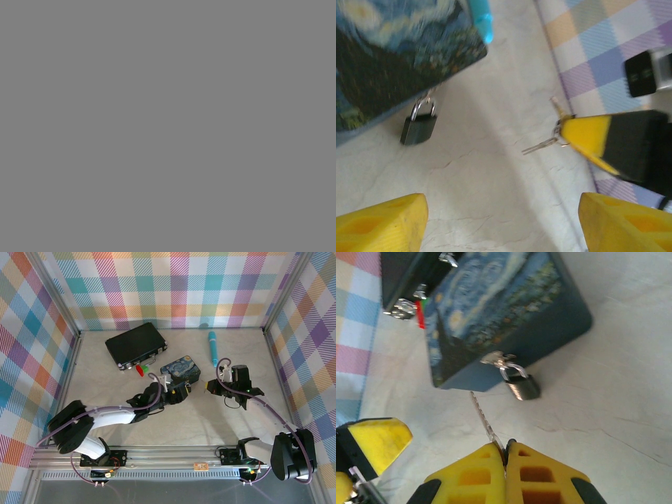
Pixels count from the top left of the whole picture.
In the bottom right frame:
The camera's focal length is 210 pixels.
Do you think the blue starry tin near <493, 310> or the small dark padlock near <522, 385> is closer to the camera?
blue starry tin

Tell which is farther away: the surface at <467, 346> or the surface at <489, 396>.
surface at <489, 396>

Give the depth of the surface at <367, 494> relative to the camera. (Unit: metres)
0.488

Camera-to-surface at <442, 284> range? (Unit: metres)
0.254

